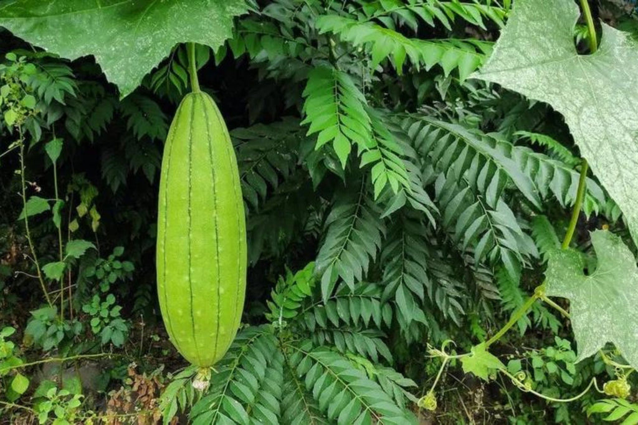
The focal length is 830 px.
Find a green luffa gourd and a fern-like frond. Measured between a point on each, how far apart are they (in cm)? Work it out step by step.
Green luffa gourd: pixel (200, 233), depth: about 84.7 cm
Fern-like frond: pixel (407, 47), depth: about 116.4 cm
Gap across the image: about 35.4 cm
Depth gap = 116.4 - 84.7 = 31.7 cm
Straight-line distance = sqrt(gap across the image^2 + depth gap^2) = sqrt(35.4^2 + 31.7^2) = 47.5 cm
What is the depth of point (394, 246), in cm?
134.5
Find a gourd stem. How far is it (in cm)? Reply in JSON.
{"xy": [577, 205], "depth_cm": 87.4}
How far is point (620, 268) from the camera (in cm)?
89.4
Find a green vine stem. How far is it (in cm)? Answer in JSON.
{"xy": [59, 234], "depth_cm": 157.4}
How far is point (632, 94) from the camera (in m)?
0.74
